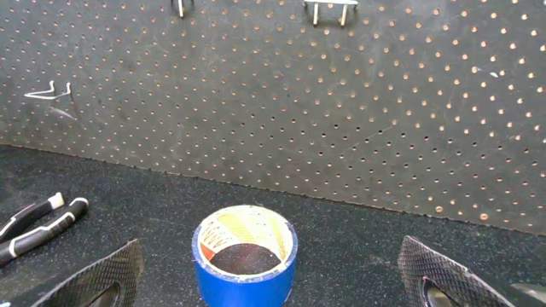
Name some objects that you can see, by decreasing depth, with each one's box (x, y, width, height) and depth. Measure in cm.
black-handled pliers: [0, 193, 89, 73], 27.4 cm
blue tape roll: [192, 206, 106, 101], 21.9 cm

